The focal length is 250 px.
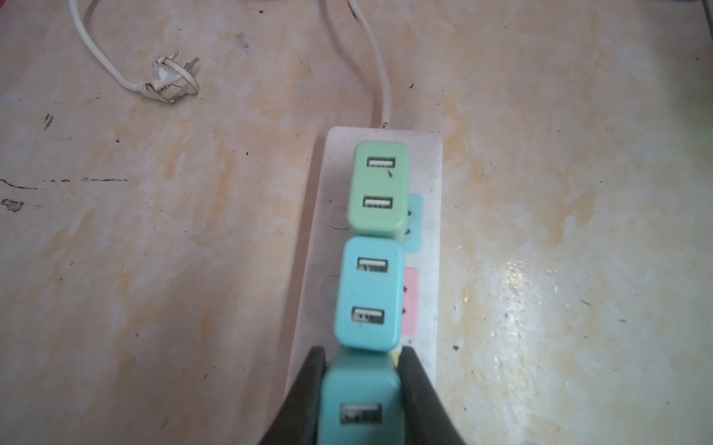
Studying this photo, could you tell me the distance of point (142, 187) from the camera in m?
0.205

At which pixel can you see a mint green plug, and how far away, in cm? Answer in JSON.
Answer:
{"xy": [380, 185], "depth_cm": 10.7}

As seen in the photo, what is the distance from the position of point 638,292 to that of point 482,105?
156 millimetres

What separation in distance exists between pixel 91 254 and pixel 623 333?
0.371 metres

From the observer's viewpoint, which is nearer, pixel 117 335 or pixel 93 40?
pixel 117 335

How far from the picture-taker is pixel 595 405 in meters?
0.144

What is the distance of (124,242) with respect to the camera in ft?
0.634

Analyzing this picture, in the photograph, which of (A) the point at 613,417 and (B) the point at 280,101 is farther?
(B) the point at 280,101

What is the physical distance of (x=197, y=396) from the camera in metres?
0.161

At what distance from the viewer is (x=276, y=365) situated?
16.2 centimetres

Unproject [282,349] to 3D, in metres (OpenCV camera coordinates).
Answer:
(-0.051, 0.080, 0.164)

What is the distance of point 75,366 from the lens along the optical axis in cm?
17.1

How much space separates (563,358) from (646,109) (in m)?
0.186

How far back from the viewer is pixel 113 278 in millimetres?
186

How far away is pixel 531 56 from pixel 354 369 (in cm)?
26.0

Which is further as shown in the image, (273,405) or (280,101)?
(280,101)

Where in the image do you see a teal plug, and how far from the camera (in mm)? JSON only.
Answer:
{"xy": [368, 293], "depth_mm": 97}

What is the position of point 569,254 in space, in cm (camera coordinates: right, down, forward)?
(13.8, 2.2, 16.6)

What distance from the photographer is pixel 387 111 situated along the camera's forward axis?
20.1cm
